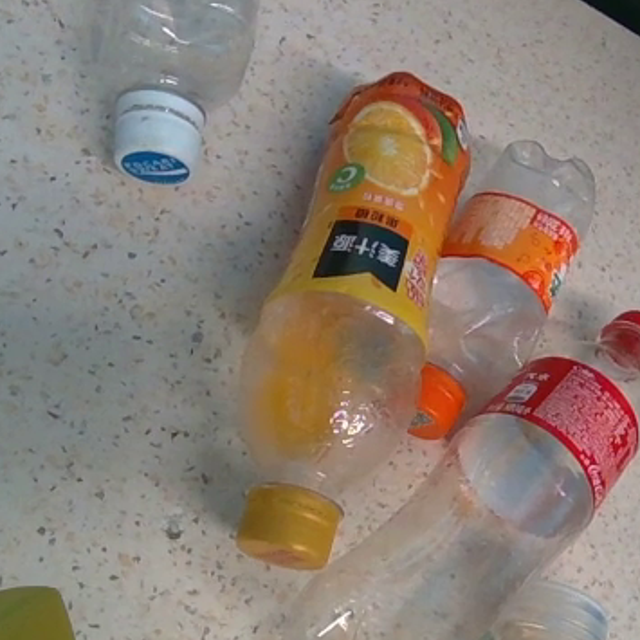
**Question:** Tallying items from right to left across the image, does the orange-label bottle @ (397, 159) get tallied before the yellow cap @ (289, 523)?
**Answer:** Yes.

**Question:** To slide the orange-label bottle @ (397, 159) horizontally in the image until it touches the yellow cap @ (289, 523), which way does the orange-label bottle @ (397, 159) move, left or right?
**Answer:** Left.

